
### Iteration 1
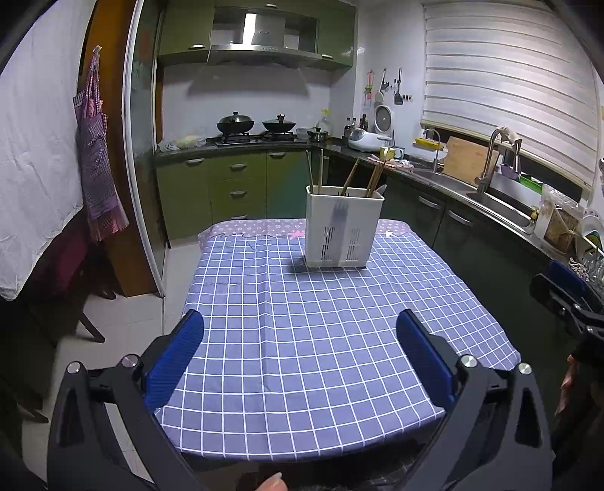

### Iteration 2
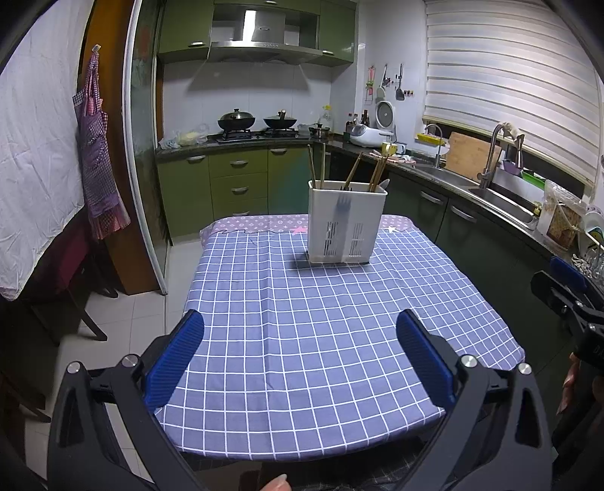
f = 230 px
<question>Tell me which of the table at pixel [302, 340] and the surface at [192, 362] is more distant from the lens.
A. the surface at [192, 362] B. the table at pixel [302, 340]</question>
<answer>B</answer>
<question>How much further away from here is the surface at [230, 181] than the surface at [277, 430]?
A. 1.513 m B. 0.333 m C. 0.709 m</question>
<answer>A</answer>
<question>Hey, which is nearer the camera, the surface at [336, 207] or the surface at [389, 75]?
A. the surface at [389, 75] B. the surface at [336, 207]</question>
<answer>B</answer>
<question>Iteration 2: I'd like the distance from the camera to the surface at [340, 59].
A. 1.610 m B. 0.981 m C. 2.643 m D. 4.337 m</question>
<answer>A</answer>
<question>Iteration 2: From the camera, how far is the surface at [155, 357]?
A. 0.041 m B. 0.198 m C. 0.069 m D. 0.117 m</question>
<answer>C</answer>
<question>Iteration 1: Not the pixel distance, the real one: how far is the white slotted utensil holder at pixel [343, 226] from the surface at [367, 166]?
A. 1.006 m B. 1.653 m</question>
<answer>A</answer>
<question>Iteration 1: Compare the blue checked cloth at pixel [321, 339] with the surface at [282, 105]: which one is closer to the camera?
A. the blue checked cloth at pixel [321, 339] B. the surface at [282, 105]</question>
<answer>A</answer>
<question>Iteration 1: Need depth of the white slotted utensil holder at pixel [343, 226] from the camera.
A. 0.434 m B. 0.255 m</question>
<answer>A</answer>
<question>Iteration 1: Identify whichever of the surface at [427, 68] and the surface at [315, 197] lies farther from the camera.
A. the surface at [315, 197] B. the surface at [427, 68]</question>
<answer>B</answer>
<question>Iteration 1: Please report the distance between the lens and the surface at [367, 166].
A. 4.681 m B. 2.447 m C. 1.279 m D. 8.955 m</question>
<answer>C</answer>
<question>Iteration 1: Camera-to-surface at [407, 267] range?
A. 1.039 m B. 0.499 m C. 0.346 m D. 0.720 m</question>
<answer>B</answer>
